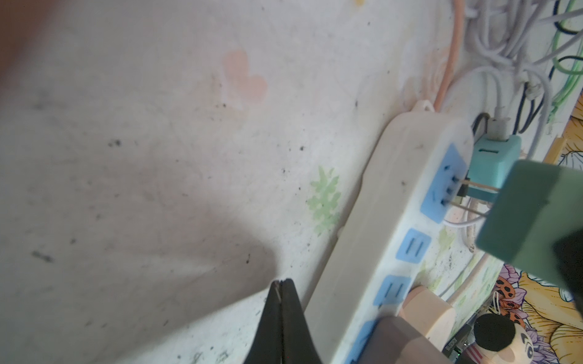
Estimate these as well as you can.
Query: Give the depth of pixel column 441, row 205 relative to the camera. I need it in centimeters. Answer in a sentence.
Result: Pixel column 441, row 205 lies at roughly 11.4 centimeters from the camera.
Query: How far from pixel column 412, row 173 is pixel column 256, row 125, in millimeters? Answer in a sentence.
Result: A straight line from pixel column 256, row 125 to pixel column 412, row 173 would be 74 millimeters long.
